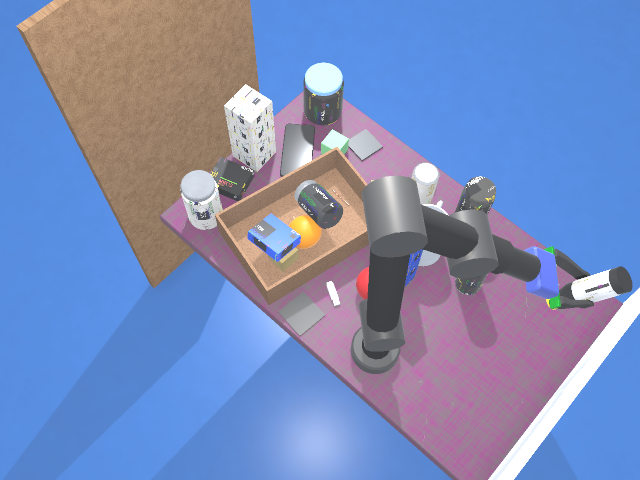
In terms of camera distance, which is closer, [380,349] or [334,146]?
[380,349]

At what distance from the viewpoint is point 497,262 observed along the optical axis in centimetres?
103.9

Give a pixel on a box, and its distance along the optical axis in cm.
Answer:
(251, 127), 143.2 cm

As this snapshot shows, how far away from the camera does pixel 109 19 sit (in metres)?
1.376

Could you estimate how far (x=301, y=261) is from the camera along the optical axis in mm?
1487

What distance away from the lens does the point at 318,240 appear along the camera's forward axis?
1.474m

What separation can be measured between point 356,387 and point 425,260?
0.966 ft

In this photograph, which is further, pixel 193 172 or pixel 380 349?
pixel 193 172

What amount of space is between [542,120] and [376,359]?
1543 mm

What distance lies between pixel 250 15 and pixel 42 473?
54.20 inches

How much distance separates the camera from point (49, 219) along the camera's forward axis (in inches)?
93.58

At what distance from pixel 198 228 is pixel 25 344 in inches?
38.99

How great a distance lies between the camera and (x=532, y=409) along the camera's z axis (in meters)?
1.360

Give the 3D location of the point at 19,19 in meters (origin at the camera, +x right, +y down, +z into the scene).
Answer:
(-1.153, -0.846, 2.757)

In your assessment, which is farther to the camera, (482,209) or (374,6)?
(374,6)

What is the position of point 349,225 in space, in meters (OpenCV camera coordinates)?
(0.063, -0.031, 1.526)

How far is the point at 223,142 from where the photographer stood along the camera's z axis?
6.634 ft

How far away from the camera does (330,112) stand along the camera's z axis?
159.7 centimetres
